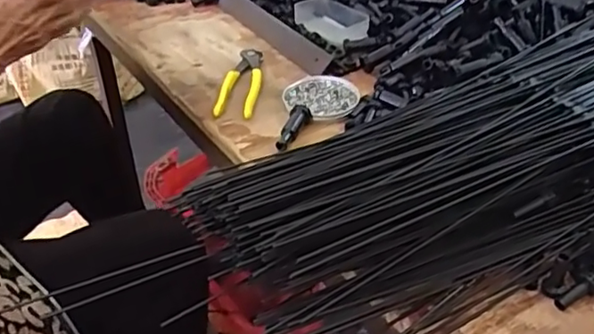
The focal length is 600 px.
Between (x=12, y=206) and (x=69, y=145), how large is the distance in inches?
6.50

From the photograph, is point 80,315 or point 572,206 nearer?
point 572,206

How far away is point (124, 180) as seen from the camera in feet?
3.871

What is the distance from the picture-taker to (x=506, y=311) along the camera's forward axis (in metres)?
0.457

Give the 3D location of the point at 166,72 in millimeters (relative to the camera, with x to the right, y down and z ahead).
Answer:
(-177, -127, 808)

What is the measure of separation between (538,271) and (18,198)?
941 mm

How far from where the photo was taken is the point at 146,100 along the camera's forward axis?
2.111m

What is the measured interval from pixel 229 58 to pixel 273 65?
2.39 inches

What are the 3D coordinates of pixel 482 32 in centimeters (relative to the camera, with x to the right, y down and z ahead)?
(23.9, -17.3, 77.1)

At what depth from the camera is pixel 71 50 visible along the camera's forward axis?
190.4cm

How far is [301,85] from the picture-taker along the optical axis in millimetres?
737

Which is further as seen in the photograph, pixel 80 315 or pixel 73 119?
pixel 73 119

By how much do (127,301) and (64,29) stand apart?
0.335m

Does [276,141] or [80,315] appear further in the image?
[80,315]

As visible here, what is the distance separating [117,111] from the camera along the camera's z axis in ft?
3.518

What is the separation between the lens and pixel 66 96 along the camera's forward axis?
1.027m

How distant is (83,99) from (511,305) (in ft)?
2.637

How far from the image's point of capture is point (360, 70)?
2.566ft

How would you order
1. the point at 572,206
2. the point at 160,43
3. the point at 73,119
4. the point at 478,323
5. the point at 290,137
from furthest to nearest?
1. the point at 73,119
2. the point at 160,43
3. the point at 290,137
4. the point at 572,206
5. the point at 478,323

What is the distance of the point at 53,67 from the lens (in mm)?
1936

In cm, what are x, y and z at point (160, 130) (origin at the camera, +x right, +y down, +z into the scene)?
(-50.2, -13.2, 219.2)

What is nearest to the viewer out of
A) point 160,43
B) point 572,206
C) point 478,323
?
point 478,323

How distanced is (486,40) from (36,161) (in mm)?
780
